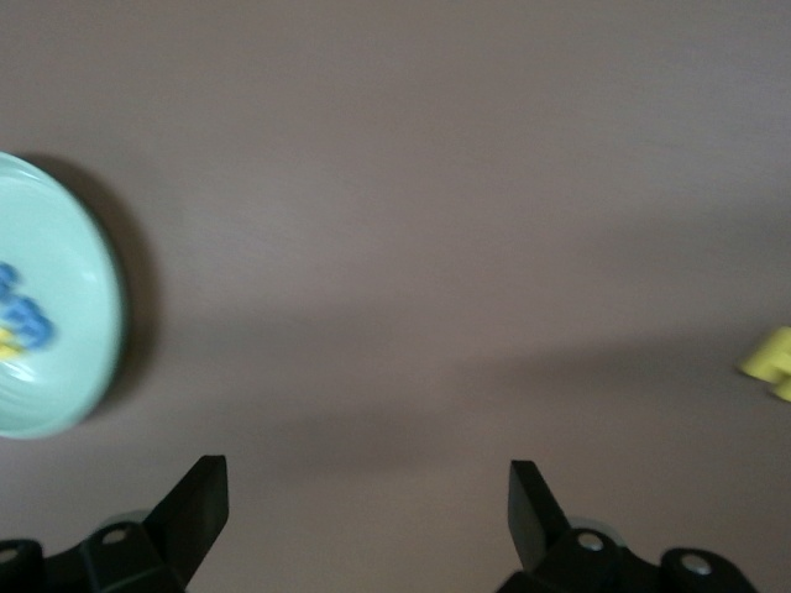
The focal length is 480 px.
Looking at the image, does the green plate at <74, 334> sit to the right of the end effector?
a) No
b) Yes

a

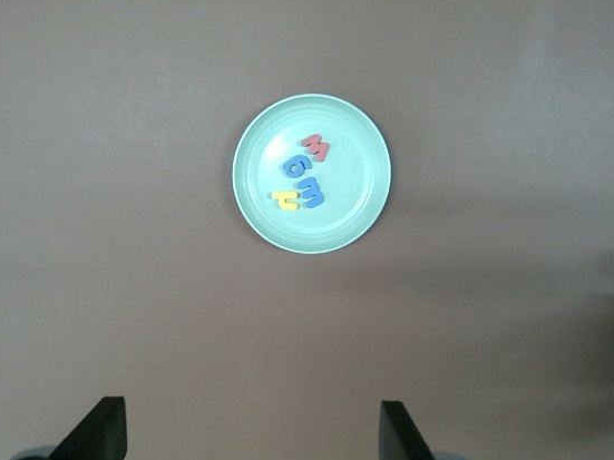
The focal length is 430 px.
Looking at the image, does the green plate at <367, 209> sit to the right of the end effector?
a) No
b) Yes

b

